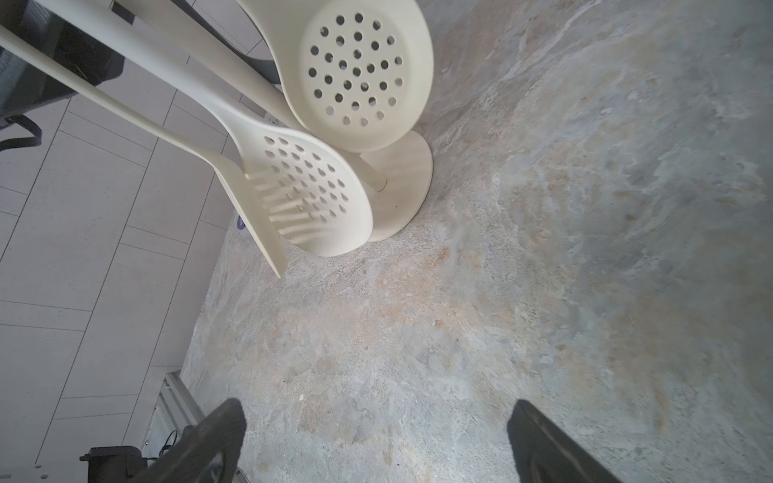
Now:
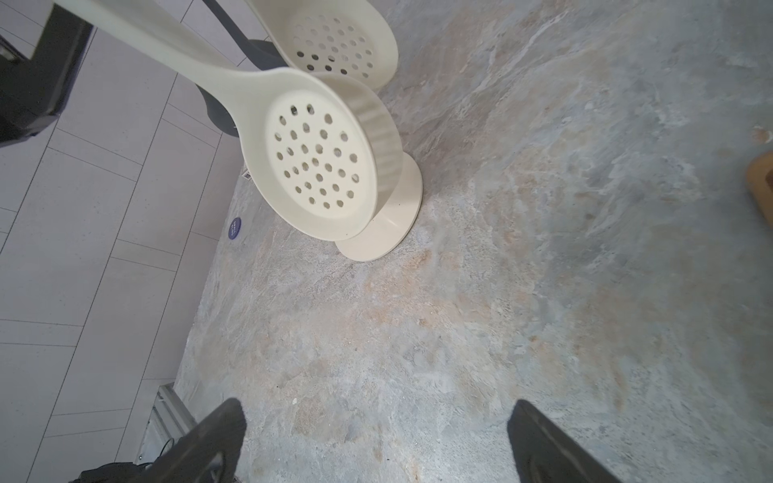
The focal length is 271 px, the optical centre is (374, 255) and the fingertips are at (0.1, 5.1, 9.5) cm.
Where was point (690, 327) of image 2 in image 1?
[746, 345]
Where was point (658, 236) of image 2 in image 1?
[711, 242]
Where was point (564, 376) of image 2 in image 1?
[595, 390]
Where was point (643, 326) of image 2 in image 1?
[690, 341]
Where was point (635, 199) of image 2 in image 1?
[685, 200]
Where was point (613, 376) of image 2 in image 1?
[653, 394]
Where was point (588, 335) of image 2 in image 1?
[625, 348]
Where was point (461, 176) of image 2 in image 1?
[484, 170]
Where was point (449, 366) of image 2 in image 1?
[466, 372]
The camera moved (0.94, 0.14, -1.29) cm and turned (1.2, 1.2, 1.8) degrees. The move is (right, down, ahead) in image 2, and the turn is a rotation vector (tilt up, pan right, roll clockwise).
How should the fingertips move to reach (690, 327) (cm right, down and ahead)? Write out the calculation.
In image 1: (746, 345)
Lens distortion: small
Corrected for the turn = (746, 345) rotated by (-1.2, -1.2, -1.8) degrees = (735, 337)
Parallax in x = 735 − 690 = 45 px
Pixels from centre = 735 − 374 = 361 px
Depth = (focal length × move right − pixels from centre × move ahead) / parallax = (271 × 0.94 − 361 × (-1.29)) / 45 = (254.74 − (-465.69)) / 45 = 720.43 / 45 = 16.0 cm
Right of the camera ≈ 18.7 cm
Down from the camera ≈ 3.9 cm
From the fingertips = (right, down, depth) − fingertips = (18.7, 3.9, 16.0) − (0.1, 5.1, 9.5) = (18.6, -1.2, 6.5) cm
Would closing now pinch that exact spot? no
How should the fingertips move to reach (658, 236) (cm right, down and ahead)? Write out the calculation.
In image 1: (711, 242)
Lens distortion: small
Corrected for the turn = (711, 242) rotated by (-1.2, -1.2, -1.8) degrees = (696, 238)
Parallax in x = 696 − 658 = 38 px
Pixels from centre = 696 − 374 = 322 px
Depth = (focal length × move right − pixels from centre × move ahead) / parallax = (271 × 0.94 − 322 × (-1.29)) / 38 = (254.74 − (-415.38)) / 38 = 670.12 / 38 = 17.6 cm
Right of the camera = (x − centre x) × depth / focal length = (658 − 374) × 17.6 / 271 = 18.4 cm
Down from the camera = (y − centre y) × depth / focal length = (236 − 255) × 17.6 / 271 = -1.2 cm
From the fingertips = (right, down, depth) − fingertips = (18.4, -1.2, 17.6) − (0.1, 5.1, 9.5) = (18.3, -6.3, 8.1) cm
Would closing now pinch that exact spot? no
